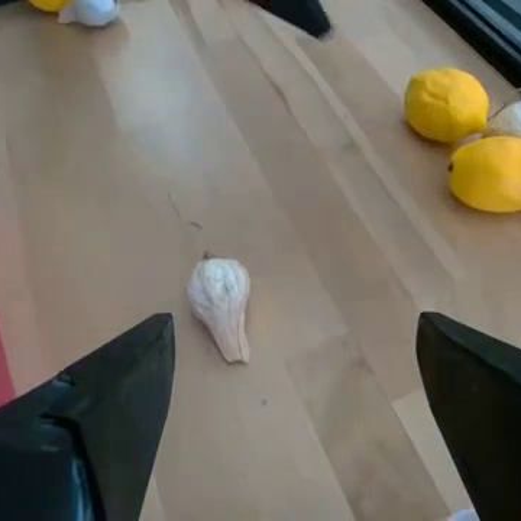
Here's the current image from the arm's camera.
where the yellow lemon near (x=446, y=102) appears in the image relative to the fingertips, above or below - Above
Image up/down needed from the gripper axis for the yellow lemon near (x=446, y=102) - Up
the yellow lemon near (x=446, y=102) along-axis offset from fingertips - 27.1 cm
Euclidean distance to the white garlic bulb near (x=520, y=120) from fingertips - 31.3 cm
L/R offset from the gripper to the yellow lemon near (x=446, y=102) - 13.6 cm to the right
